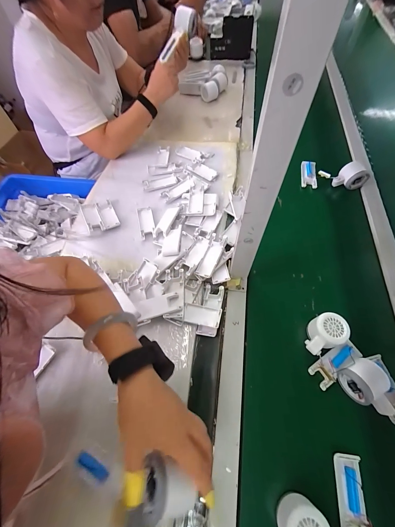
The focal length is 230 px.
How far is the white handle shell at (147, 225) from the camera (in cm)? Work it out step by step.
Edges: (139, 208), (144, 239)
Actual size ≈ 8.1 cm
Size in pixels = √((144 - 139)² + (239 - 208)²) = 31 px
Distance from the camera = focal length × actual size / size in pixels = 230 × 8.1 / 31 = 60.1 cm
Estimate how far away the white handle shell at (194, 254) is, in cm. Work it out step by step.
Edges: (209, 241), (185, 271)
Actual size ≈ 8.8 cm
Size in pixels = √((209 - 185)² + (271 - 241)²) = 38 px
Distance from the camera = focal length × actual size / size in pixels = 230 × 8.8 / 38 = 53.3 cm
